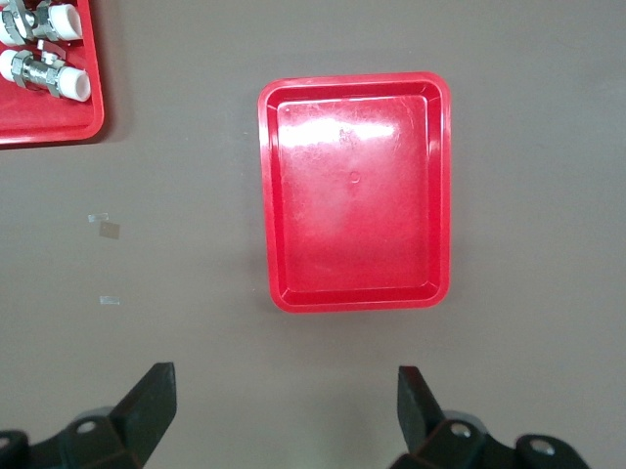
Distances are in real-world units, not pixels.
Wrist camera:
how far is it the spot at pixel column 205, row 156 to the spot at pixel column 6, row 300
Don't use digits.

forty centimetres

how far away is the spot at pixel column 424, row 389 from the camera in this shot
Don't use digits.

thirteen centimetres

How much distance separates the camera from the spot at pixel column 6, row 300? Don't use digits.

fifty-nine centimetres

